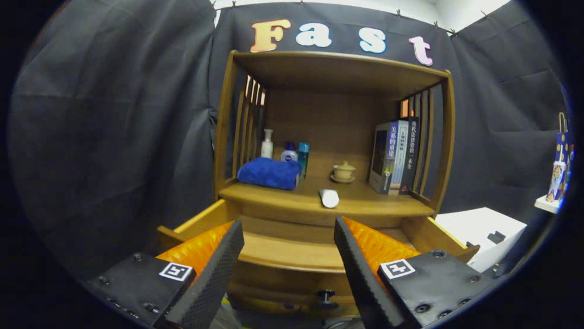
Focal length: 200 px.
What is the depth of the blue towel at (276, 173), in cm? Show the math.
Actual size: about 17.1 cm
Edges: (240, 170), (297, 176)
Apparent size = sqrt((297 - 240)^2 + (176 - 170)^2) = 57 px
Distance = focal length * actual size / apparent size = 200 * 17.1 / 57 = 60.0 cm
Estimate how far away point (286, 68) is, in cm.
53.7
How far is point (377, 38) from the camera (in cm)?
111.8
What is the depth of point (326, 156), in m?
0.794
